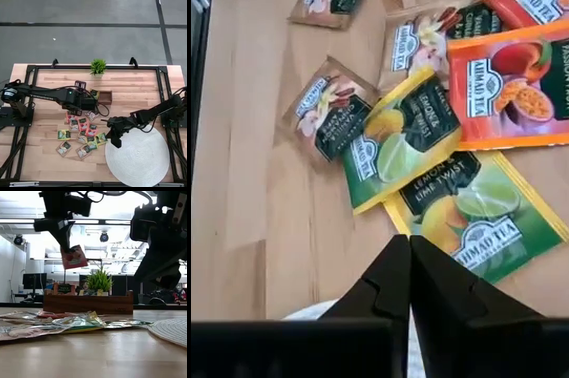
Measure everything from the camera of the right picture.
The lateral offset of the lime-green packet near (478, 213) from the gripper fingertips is 3.5 centimetres to the right.
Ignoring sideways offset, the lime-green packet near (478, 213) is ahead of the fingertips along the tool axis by 5.0 centimetres.
